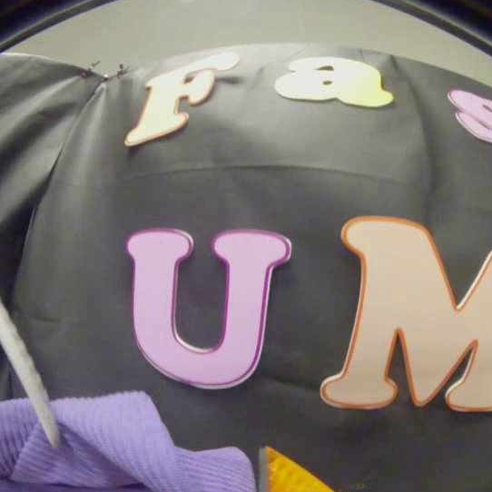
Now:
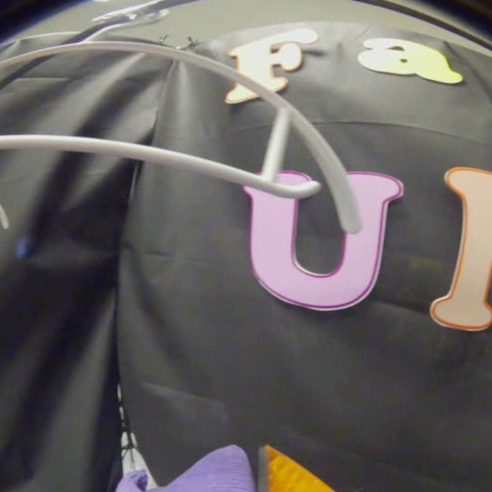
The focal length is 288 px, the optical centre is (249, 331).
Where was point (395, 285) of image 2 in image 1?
[283, 361]
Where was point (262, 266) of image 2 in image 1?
[145, 339]
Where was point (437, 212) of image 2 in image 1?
[334, 274]
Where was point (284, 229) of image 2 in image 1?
[165, 298]
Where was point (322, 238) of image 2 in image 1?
[203, 308]
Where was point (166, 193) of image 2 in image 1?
[53, 251]
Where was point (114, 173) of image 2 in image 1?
[7, 226]
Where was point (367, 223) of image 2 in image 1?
[248, 293]
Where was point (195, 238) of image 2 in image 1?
[80, 304]
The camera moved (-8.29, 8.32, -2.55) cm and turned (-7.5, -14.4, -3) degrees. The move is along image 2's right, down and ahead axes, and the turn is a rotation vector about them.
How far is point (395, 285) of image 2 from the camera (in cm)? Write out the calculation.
In image 1: (283, 361)
Lens distortion: too large to triangulate
Depth: about 40.5 cm
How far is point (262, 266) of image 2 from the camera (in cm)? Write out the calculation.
In image 1: (145, 339)
Lens distortion: too large to triangulate
Depth: about 53.6 cm
